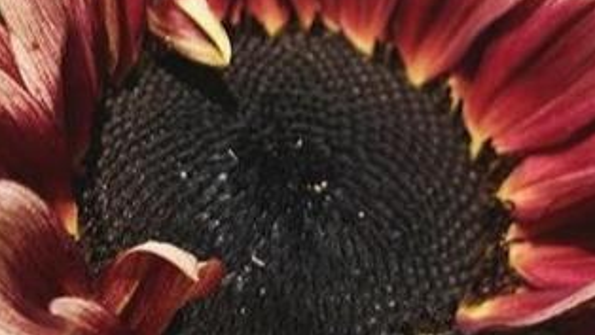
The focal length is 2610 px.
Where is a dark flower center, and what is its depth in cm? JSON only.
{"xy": [296, 218], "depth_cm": 39.0}
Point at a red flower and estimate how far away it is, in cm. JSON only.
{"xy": [349, 165], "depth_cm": 39.9}
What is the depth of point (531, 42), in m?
0.410
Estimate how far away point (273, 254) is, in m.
0.386
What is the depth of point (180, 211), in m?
0.385
